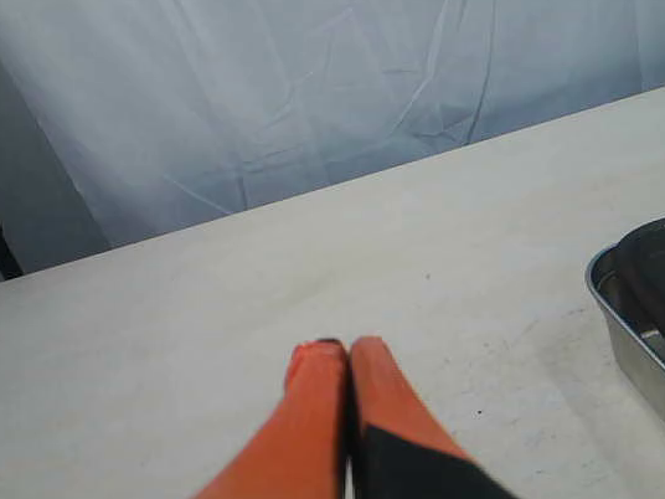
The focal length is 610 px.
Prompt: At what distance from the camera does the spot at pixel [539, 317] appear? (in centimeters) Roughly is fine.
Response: 42 centimeters, roughly.

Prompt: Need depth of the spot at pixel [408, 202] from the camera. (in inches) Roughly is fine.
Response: The depth is 24 inches.

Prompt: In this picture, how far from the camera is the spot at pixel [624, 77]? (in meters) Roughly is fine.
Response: Maybe 0.73 meters.

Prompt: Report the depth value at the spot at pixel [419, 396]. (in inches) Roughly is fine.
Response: The depth is 15 inches.

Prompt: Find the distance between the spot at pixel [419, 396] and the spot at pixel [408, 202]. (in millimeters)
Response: It comes to 263 millimeters.

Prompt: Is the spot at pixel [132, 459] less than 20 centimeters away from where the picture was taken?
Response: No.

